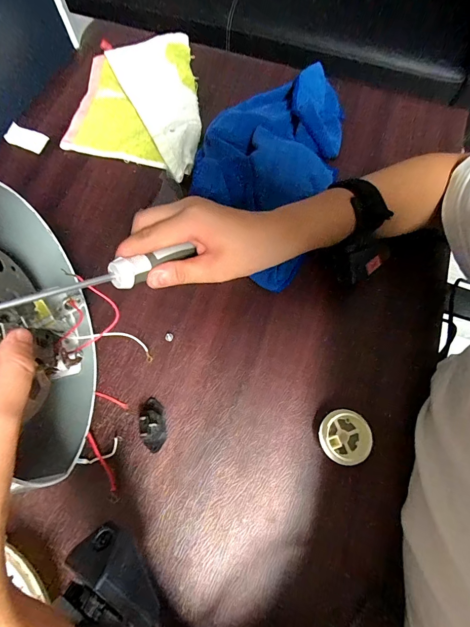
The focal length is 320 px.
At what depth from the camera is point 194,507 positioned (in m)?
0.296

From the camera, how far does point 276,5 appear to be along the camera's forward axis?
38.8cm

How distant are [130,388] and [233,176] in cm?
26.3

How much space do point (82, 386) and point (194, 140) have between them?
1.055 ft

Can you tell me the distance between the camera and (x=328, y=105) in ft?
1.429

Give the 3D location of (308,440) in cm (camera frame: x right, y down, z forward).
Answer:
(7.1, 12.4, 31.6)

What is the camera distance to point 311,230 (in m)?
0.278

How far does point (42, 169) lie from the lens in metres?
0.426

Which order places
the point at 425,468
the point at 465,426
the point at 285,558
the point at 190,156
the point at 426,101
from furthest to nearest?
the point at 426,101
the point at 190,156
the point at 285,558
the point at 425,468
the point at 465,426

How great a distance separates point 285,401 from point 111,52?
0.528 metres

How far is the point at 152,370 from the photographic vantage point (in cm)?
33.4

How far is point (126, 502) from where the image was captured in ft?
0.960

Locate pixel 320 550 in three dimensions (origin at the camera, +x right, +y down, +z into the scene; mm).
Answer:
(75, 209, 286)

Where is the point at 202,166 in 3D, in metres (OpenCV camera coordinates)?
(-0.038, -0.174, 0.378)

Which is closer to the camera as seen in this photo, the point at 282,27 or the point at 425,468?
the point at 425,468

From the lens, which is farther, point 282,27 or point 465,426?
point 282,27

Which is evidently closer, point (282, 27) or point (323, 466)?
point (323, 466)

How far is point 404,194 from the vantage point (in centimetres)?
31.9

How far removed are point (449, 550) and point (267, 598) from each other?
0.160m

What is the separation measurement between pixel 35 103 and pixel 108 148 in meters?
0.127

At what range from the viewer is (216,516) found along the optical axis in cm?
29.4

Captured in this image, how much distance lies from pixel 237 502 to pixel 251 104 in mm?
476

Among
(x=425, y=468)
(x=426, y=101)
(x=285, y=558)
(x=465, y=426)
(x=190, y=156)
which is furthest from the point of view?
(x=426, y=101)
